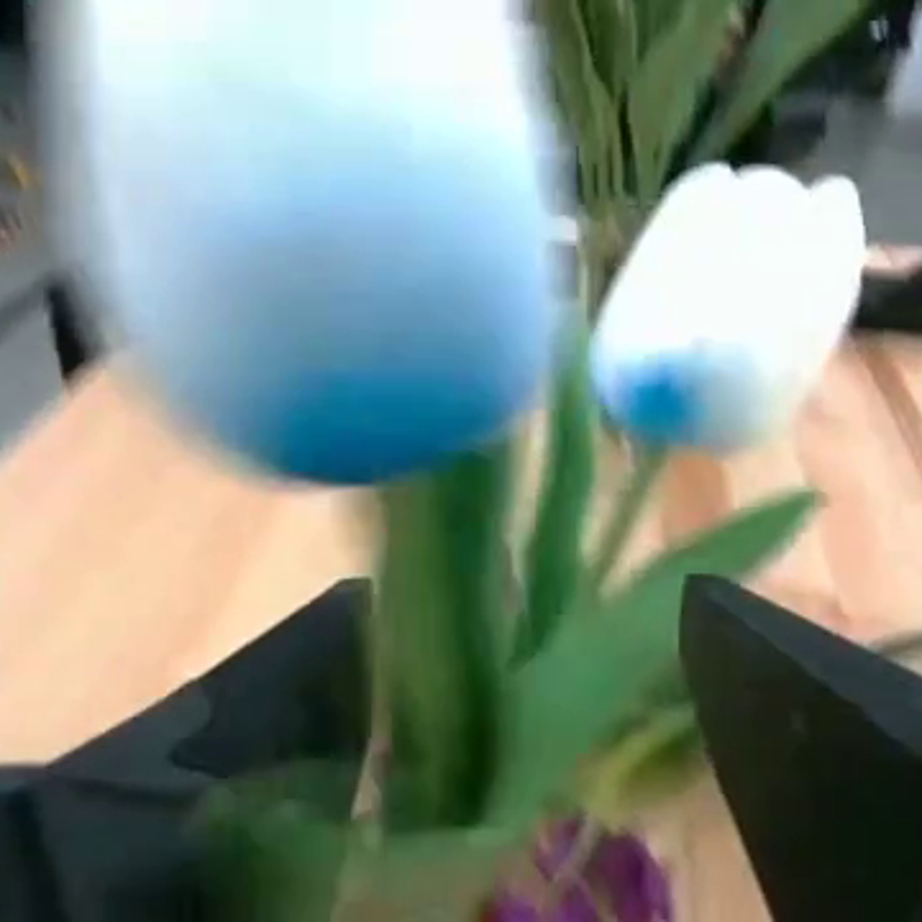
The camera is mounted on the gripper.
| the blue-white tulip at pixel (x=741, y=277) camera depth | 12.5 cm |
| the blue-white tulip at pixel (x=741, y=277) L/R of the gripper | right |
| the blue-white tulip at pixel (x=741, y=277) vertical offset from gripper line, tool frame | up 4.0 cm |
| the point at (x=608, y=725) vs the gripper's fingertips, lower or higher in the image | lower |
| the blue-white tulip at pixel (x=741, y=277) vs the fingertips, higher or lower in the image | higher |
